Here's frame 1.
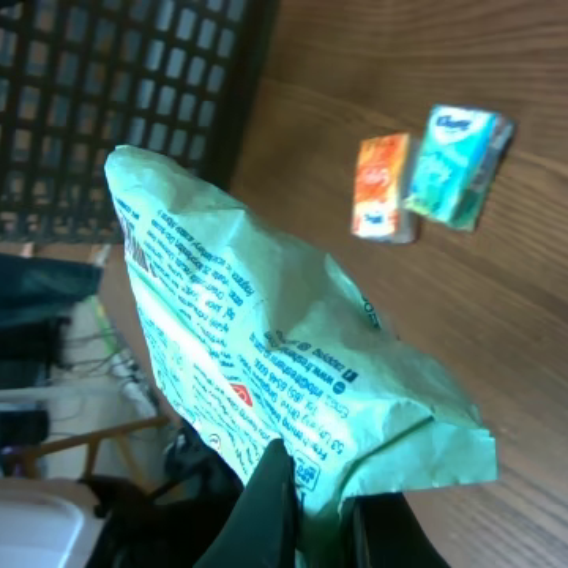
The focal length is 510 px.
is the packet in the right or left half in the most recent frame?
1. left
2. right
2.
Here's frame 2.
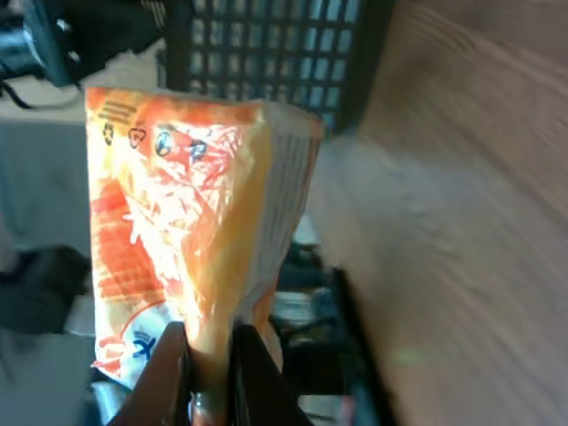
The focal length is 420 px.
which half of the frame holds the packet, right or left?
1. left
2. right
1.
